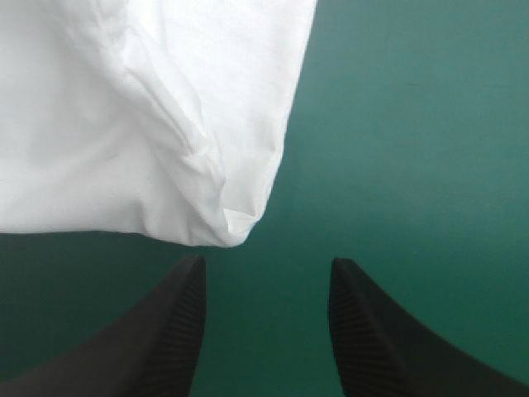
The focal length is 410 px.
Gripper-to-white cloth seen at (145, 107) alignment offset, please. Measure in centimetres.
Answer: 3.6 left / 5.1 up
